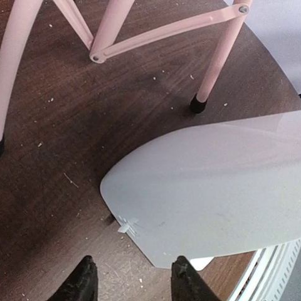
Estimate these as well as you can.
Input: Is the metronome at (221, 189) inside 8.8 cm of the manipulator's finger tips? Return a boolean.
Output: True
